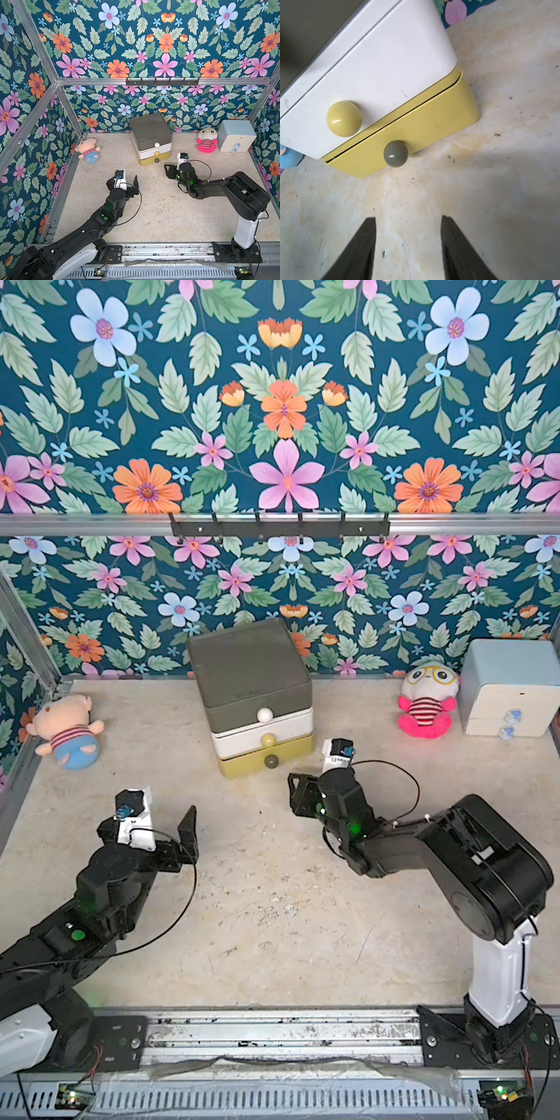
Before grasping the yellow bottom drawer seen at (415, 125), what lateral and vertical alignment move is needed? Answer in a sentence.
In the wrist camera view, aligning the jaws with the yellow bottom drawer seen at (415, 125) takes a move of 11 millimeters right and 24 millimeters up.

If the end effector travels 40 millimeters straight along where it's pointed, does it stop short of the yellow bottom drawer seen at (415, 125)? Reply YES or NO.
YES

